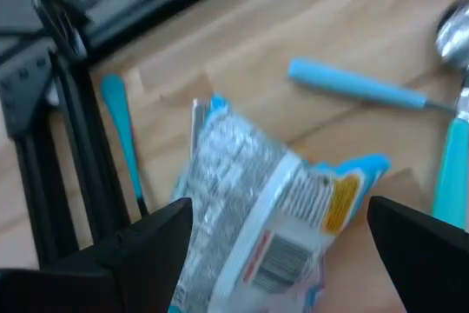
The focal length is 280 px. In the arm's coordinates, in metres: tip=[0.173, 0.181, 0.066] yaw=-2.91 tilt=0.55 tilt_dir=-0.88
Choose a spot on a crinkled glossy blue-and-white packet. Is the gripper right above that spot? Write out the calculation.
Crinkled glossy blue-and-white packet: pixel (276, 203)
Spot straight below the gripper: (291, 206)
Offset right in the image: about -0.007 m
Offset up in the image: about 0.002 m
Image right, in the arm's axes = (cos(yaw), sin(yaw)) = (cos(-2.91), sin(-2.91)) = (-0.973, -0.230)
Image up, in the arm's axes = (-sin(yaw), cos(yaw)) = (0.230, -0.973)
Move = offset right * image right + offset up * image up = -0.007 * (-0.973, -0.230) + 0.002 * (0.230, -0.973) = (0.007, 0.000) m
Goal = tip + move = (0.173, 0.181) + (0.007, 0.000) = (0.180, 0.181) m
Length of the move = sqrt(0.007^2 + 0.000^2) = 0.007 m
Lined up (within 0.02 m)? 0.007 < 0.02, so yes
